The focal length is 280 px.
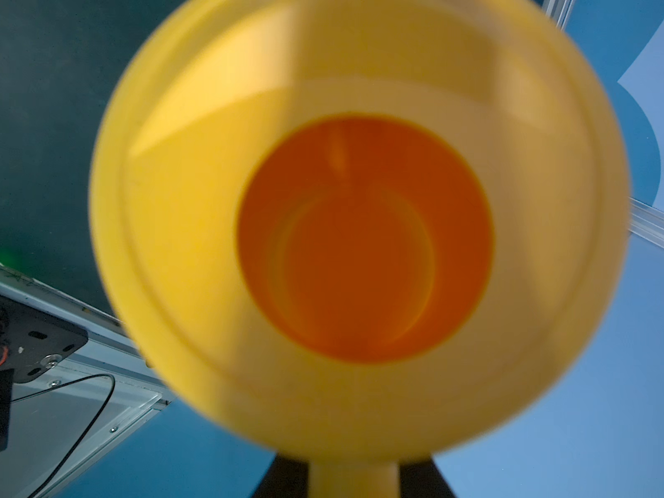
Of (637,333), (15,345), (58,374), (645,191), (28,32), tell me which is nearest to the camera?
(28,32)

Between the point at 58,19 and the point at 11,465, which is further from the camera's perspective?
the point at 11,465

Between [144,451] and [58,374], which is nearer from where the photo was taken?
[58,374]

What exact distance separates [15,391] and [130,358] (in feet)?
0.329

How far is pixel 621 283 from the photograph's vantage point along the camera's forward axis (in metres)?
0.405

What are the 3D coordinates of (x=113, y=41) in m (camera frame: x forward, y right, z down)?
(0.206, -0.163, -0.144)

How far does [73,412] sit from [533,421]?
1.959 feet

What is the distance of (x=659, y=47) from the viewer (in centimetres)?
32.0

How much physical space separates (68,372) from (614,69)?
0.794m

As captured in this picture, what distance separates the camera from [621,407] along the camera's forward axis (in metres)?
0.351

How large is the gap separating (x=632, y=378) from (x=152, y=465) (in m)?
0.695

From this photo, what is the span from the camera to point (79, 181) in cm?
24.5

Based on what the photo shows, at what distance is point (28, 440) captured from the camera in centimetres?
37.2

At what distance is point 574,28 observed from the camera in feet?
1.226

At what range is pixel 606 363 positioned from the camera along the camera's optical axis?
0.366 meters

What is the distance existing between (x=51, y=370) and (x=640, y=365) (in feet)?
2.372

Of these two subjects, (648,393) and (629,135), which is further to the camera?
(629,135)

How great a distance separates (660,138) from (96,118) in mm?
662

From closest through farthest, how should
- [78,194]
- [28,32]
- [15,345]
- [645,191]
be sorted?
[28,32]
[78,194]
[15,345]
[645,191]

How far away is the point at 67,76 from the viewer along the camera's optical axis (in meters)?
0.203

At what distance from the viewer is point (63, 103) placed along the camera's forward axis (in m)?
0.210

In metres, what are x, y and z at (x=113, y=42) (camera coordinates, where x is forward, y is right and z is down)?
(0.206, -0.163, -0.143)

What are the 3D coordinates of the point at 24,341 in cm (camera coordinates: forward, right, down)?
(28.9, -30.1, 8.4)
